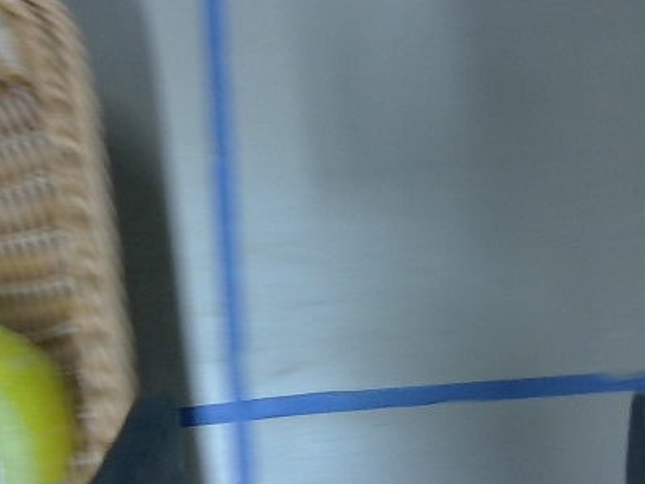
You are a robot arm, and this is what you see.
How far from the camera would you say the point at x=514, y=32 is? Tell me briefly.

Along the camera's viewing axis, the point at x=514, y=32 is 33.5 cm out.

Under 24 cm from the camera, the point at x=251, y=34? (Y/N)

N.

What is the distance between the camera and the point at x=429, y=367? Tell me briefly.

The point at x=429, y=367 is at a depth of 35.7 cm.

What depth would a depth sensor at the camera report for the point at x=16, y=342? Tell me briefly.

The point at x=16, y=342 sits 34.1 cm from the camera.

